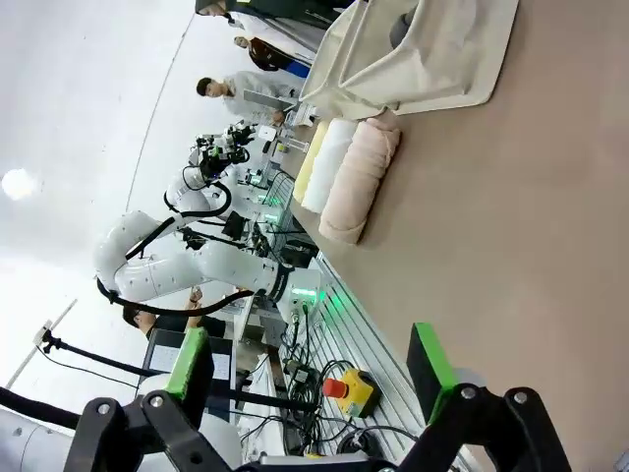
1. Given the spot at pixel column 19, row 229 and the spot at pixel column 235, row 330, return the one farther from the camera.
The spot at pixel column 19, row 229
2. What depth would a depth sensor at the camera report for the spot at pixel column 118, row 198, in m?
4.03 m
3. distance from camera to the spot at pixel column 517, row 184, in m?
0.31 m
